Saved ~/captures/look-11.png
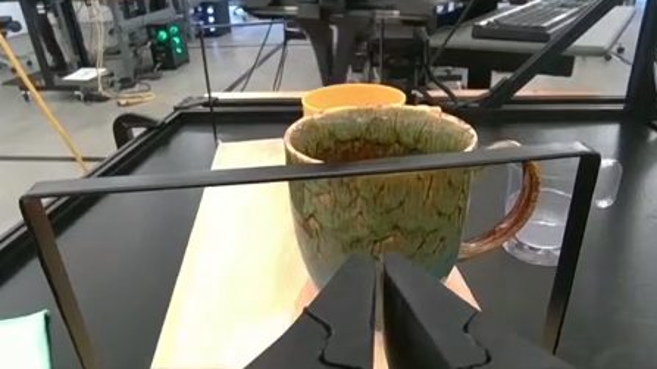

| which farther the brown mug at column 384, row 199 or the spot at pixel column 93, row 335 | the spot at pixel column 93, row 335 |
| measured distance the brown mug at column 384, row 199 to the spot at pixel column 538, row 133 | 56 cm |
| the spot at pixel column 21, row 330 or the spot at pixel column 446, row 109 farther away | the spot at pixel column 446, row 109 |
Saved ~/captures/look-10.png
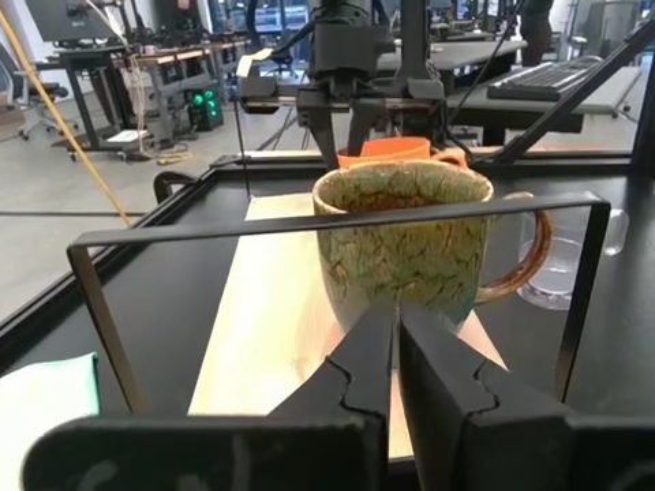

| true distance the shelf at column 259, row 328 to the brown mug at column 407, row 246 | 17 cm |
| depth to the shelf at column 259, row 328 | 34 cm |
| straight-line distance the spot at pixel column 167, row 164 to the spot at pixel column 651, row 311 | 419 cm |
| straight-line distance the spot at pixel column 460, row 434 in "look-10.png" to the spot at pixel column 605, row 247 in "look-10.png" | 52 cm |
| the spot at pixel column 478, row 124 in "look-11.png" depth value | 73 cm |
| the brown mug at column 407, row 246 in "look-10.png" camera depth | 21 cm |
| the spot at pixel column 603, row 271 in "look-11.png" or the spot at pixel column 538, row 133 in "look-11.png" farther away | the spot at pixel column 538, row 133 in "look-11.png" |
